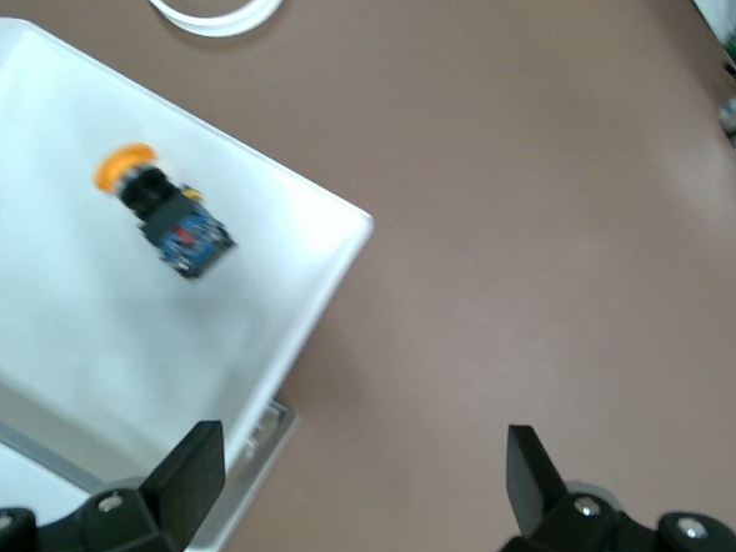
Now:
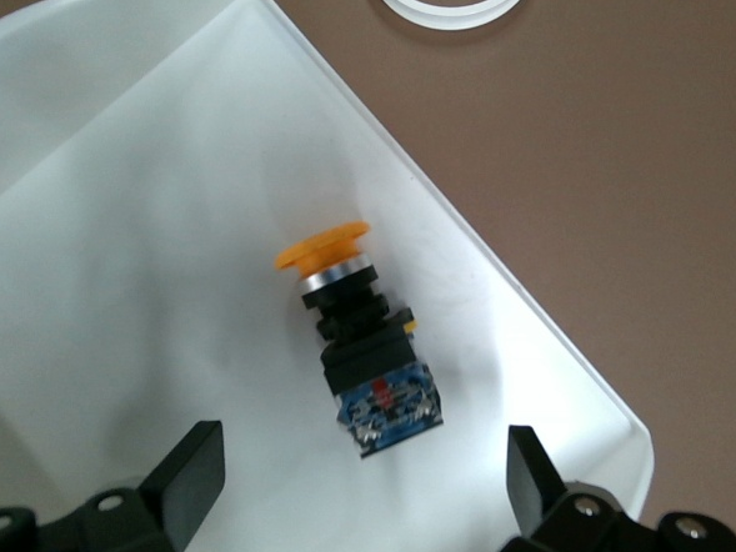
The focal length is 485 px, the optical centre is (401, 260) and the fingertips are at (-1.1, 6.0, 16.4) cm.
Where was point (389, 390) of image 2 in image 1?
[184, 231]
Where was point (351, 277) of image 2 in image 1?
[141, 174]
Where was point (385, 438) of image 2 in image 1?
[195, 263]
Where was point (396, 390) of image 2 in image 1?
[189, 229]
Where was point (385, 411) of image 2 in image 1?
[187, 244]
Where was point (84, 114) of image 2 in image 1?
out of view
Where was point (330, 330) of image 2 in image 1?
[140, 210]
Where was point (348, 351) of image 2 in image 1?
[152, 217]
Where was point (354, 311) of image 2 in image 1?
[149, 193]
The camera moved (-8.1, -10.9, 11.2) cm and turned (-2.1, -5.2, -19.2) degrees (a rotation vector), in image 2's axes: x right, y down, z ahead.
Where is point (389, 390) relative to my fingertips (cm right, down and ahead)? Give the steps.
Same point in image 1: (184, 231)
Lens distortion: small
With the camera's turn undone = (184, 231) rotated by (2.1, 5.2, 19.2) degrees = (257, 154)
Parallax in y = 154 - 390 = -236 px
Pixels from centre = 154 - 260 = -106 px
Depth = (focal length · move down - pixels from centre · move ahead) / parallax = (485 · (-10.9) - (-106) · 11.2) / (-236) = (-5286.5 - (-1187.2)) / (-236) = -4099.3 / (-236) = 17.4 cm
Right of the camera = (x - centre x) · depth / focal length = (389 - 401) · 17.4 / 485 = -0.4 cm
Down from the camera = (y - centre y) · depth / focal length = (390 - 260) · 17.4 / 485 = 4.7 cm
From the fingertips = (right, down, depth) - fingertips = (-0.4, 4.7, 17.4) - (-1.1, 6.0, 16.4) = (0.7, -1.3, 1.0) cm
Between the fingers? maybe
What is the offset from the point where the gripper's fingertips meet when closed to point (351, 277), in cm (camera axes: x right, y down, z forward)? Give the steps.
Same point in image 1: (141, 174)
Lens distortion: small
With the camera's turn undone = (141, 174) rotated by (2.1, 5.2, 19.2) degrees = (236, 88)
Parallax in y = 88 - 277 = -189 px
Pixels from centre = 88 - 260 = -172 px
Depth = (focal length · move down - pixels from centre · move ahead) / parallax = (485 · (-10.9) - (-172) · 11.2) / (-189) = (-5286.5 - (-1926.4)) / (-189) = -3360.1 / (-189) = 17.8 cm
Right of the camera = (x - centre x) · depth / focal length = (351 - 401) · 17.8 / 485 = -1.8 cm
Down from the camera = (y - centre y) · depth / focal length = (277 - 260) · 17.8 / 485 = 0.6 cm
From the fingertips = (right, down, depth) - fingertips = (-1.8, 0.6, 17.8) - (-1.1, 6.0, 16.4) = (-0.7, -5.4, 1.4) cm
Between the fingers? no
